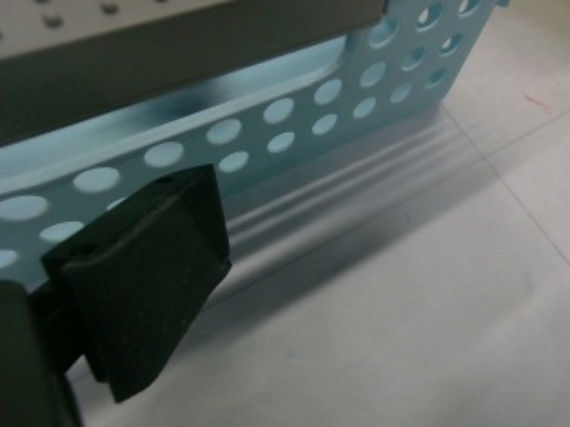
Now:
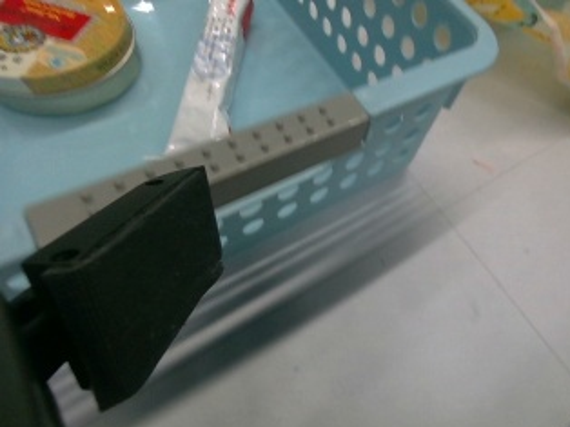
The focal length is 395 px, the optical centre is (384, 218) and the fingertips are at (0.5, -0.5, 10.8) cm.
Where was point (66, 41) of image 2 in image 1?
out of view
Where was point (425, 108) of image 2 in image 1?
[473, 1]
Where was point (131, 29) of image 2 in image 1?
out of view
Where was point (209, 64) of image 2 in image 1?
out of view
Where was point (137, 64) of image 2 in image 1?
out of view
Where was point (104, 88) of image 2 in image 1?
out of view
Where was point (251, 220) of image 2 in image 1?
[229, 151]
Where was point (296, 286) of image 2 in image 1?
[296, 244]
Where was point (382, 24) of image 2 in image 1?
out of view
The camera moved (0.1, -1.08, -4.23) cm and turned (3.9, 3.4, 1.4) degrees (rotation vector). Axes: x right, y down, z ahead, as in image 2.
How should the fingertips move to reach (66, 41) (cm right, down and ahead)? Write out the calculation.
In image 1: out of view, so can't triangulate
Depth by eye ≈ 17.3 cm
Right of the camera ≈ -14.1 cm
Down from the camera ≈ -7.8 cm
Offset = (right, down, depth) - fingertips = (-14.1, -7.8, 17.3) - (0.5, -0.5, 10.8) = (-14.6, -7.3, 6.5) cm
Between the fingers? no
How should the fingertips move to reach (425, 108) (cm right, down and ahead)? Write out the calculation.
In image 1: (473, 1)
Lens distortion: small
With the camera's turn undone = (473, 1) rotated by (-3.9, -3.4, -1.4) degrees = (441, 35)
Disparity in y = 35 - 108 = -73 px
Pixels from centre = 35 - 218 = -183 px
Depth = (focal length × move down - pixels from centre × move ahead) / disparity = (395 × (-1.08) - (-183) × (-4.23)) / (-73) = (-426.6 - 774.09) / (-73) = -1200.69 / (-73) = 16.4 cm
Right of the camera = (x - centre x) × depth / focal length = (425 - 384) × 16.4 / 395 = 1.7 cm
Down from the camera = (y - centre y) × depth / focal length = (108 - 218) × 16.4 / 395 = -4.6 cm
Offset = (right, down, depth) - fingertips = (1.7, -4.6, 16.4) - (0.5, -0.5, 10.8) = (1.2, -4.1, 5.6) cm
Between the fingers? no
